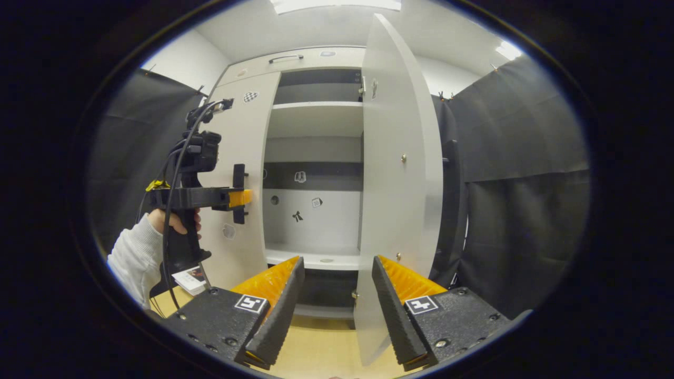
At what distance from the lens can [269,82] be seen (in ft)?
1.097

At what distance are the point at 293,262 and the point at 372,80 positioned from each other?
329 millimetres

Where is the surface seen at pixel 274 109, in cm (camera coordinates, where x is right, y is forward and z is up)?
(-16.9, 37.1, 25.1)

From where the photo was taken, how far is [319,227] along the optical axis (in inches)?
26.07

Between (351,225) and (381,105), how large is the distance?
54.3cm

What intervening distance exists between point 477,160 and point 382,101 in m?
0.814

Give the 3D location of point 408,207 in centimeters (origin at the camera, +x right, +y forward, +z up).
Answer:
(5.5, 12.4, -1.2)

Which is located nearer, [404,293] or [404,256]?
[404,293]

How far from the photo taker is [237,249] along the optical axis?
353 millimetres

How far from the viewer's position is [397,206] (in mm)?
148

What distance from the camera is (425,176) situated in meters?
0.097

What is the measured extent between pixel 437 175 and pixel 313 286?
65.0cm

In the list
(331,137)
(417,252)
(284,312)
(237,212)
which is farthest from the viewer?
(331,137)

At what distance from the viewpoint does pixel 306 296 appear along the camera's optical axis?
523mm

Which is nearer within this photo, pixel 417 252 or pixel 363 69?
pixel 417 252

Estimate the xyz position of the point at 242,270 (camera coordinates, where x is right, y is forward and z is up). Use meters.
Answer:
(-0.258, 0.357, -0.236)

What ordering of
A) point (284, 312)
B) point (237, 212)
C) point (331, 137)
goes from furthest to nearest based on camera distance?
point (331, 137)
point (237, 212)
point (284, 312)

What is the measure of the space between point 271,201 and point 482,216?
1032mm

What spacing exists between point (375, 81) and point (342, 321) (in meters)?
0.710

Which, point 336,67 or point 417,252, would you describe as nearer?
point 417,252

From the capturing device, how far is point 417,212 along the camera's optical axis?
10.7 cm

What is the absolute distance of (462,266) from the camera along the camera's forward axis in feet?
2.432

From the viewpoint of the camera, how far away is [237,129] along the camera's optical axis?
341mm
